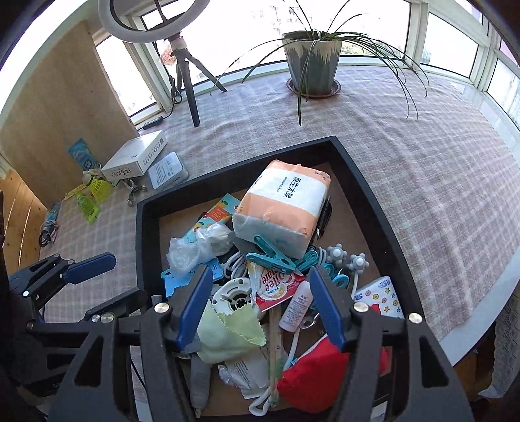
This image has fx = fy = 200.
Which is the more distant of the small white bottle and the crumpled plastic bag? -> The crumpled plastic bag
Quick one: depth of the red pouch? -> Approximately 12.4 centimeters
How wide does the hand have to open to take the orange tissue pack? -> Approximately 8.1 centimeters
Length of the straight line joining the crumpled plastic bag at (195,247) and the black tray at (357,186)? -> Approximately 21.0 centimeters
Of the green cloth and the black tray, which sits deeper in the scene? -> The black tray
